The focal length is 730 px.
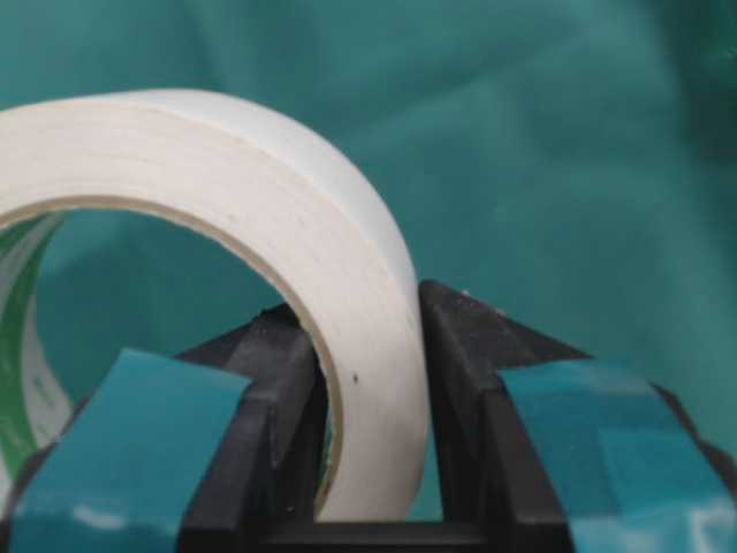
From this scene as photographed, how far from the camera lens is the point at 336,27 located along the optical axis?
359 mm

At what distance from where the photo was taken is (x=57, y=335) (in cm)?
37.3

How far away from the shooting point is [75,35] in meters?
0.37

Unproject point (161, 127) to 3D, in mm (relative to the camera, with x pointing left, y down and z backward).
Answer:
(28, -20, -104)

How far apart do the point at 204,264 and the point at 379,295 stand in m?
0.26

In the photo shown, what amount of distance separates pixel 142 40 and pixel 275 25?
2.72 inches

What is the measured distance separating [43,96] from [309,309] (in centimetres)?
31.9

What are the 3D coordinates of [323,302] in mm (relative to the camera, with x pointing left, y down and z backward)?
(5, 5, -112)

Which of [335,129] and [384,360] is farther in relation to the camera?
[335,129]

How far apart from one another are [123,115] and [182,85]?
278 millimetres

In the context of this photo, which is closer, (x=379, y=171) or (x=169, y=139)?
(x=169, y=139)

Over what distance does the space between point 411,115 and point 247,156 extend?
26.0 cm

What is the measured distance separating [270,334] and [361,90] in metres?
0.27

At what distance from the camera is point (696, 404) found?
33.7cm

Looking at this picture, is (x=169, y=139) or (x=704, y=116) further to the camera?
(x=704, y=116)

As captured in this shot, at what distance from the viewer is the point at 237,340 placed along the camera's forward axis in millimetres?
109

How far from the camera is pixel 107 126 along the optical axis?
0.340ft

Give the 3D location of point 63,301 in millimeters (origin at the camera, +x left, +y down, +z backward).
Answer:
(149, 15, -373)

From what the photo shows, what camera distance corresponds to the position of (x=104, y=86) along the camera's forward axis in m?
0.37

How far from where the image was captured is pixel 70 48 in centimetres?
37.4

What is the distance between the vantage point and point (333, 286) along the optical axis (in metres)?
0.11
